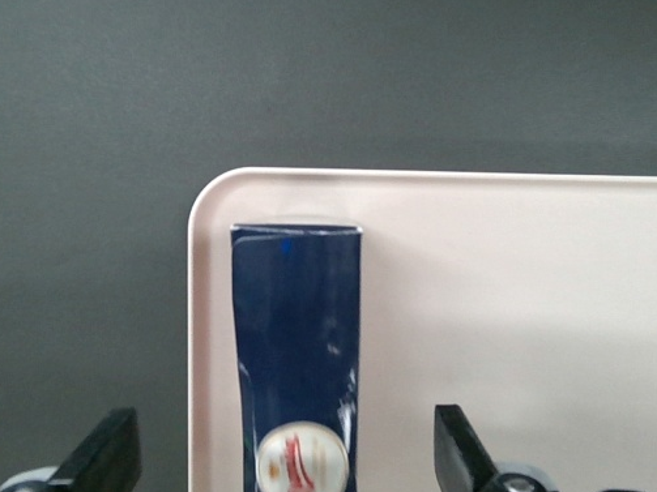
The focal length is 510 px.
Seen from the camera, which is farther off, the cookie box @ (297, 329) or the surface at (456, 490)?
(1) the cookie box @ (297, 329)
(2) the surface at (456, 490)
1
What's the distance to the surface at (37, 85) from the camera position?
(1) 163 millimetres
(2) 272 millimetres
2
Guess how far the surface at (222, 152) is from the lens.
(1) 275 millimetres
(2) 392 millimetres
1
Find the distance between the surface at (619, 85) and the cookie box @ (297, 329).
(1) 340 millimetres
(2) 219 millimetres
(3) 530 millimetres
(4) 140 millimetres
2
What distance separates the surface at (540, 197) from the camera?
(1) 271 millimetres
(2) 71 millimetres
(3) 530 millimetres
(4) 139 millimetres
1
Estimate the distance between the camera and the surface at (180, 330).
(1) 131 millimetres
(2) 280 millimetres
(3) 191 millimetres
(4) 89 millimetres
2
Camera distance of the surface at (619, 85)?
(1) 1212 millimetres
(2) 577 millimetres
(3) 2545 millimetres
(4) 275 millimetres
4
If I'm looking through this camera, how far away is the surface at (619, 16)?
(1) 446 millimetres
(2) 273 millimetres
2
